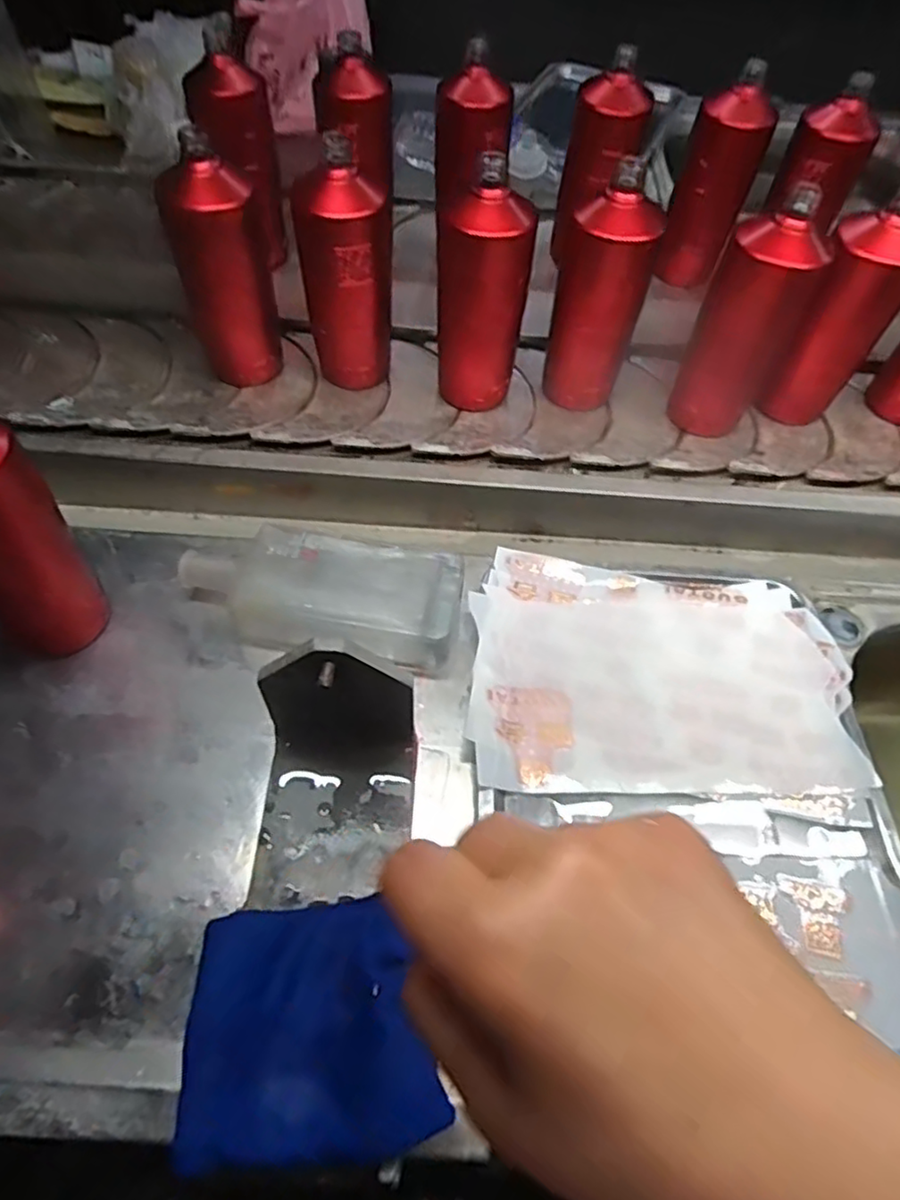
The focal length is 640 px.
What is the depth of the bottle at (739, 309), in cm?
58.7
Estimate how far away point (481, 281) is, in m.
0.555
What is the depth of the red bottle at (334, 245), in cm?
59.2
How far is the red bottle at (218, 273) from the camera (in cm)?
58.6
